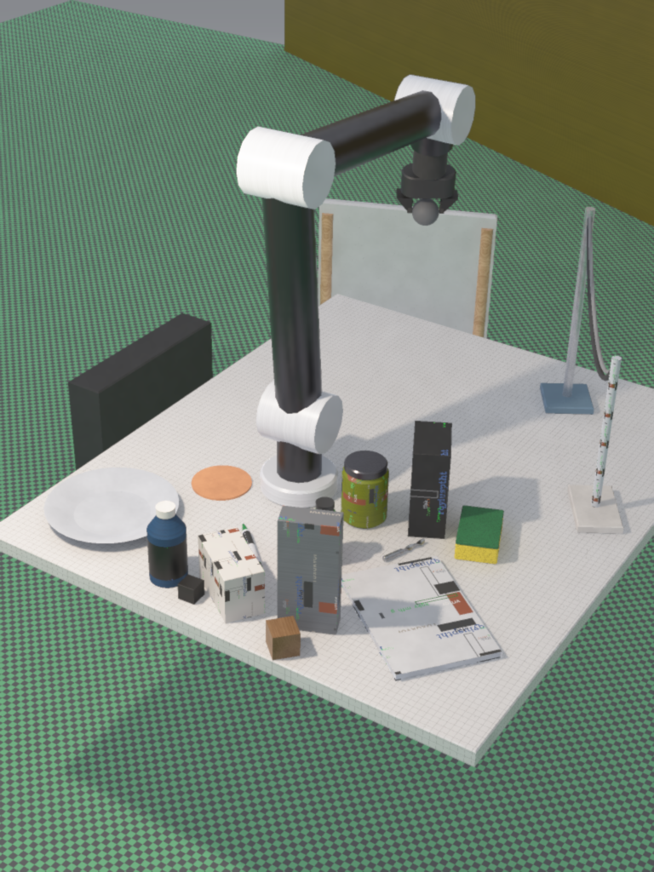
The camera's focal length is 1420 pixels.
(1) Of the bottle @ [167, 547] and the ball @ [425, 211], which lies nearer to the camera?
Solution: The bottle
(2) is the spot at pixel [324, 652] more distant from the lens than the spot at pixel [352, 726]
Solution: No
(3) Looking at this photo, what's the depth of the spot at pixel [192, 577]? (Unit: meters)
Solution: About 2.2m
